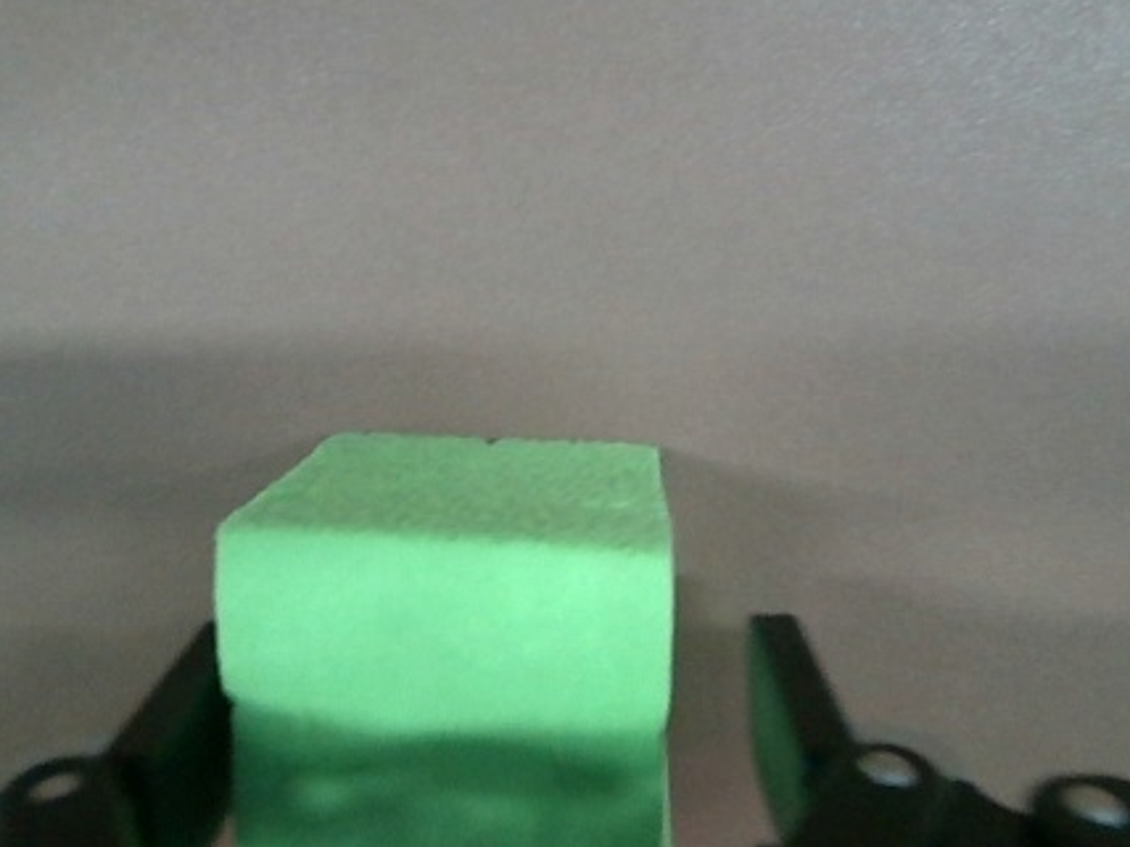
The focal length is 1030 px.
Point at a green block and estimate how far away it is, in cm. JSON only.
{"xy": [444, 605], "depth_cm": 12.4}
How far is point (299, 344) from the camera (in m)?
0.187
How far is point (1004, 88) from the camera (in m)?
0.176
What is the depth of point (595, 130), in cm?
18.1
